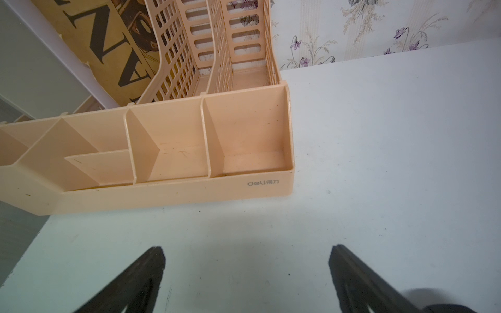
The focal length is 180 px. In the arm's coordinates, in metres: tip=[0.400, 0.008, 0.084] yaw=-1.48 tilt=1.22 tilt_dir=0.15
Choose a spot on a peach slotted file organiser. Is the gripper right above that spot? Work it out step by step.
Peach slotted file organiser: pixel (195, 155)
Where the gripper would land: (260, 282)
Offset right in the picture ~ -0.070 m
Offset up in the picture ~ 0.115 m
Picture right, in the arm's axes = (cos(yaw), sin(yaw)) = (cos(-1.48), sin(-1.48)) = (0.091, -0.996)
Picture up, in the arm's axes = (-sin(yaw), cos(yaw)) = (0.996, 0.091)
Move = offset right * picture right + offset up * picture up = -0.070 * (0.091, -0.996) + 0.115 * (0.996, 0.091) = (0.108, 0.080) m
Target = tip + move = (0.400, 0.008) + (0.108, 0.080) = (0.508, 0.088) m
Length of the move = sqrt(0.108**2 + 0.080**2) = 0.134 m
Lined up (within 0.02 m)? 0.134 >= 0.02, so no
